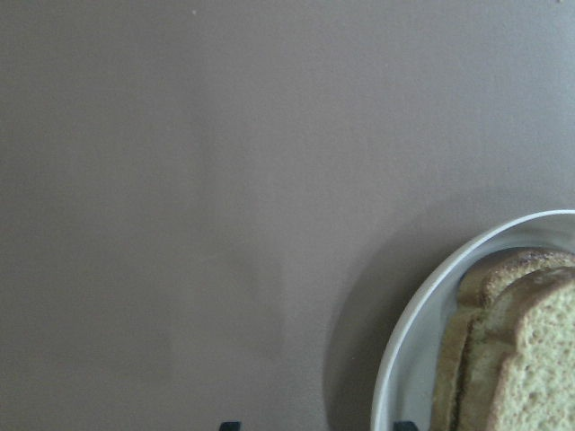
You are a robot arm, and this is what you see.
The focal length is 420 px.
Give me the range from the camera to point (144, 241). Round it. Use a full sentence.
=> Seen from the camera, point (144, 241) lies at a depth of 18 cm.
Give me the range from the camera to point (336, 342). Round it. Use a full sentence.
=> Seen from the camera, point (336, 342) lies at a depth of 20 cm.
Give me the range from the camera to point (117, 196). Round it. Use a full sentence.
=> Seen from the camera, point (117, 196) lies at a depth of 17 cm.
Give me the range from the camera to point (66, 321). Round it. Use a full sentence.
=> Seen from the camera, point (66, 321) lies at a depth of 17 cm.
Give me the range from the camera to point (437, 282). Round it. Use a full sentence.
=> Seen from the camera, point (437, 282) lies at a depth of 20 cm.
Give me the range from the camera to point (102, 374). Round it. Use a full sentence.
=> Seen from the camera, point (102, 374) lies at a depth of 18 cm.
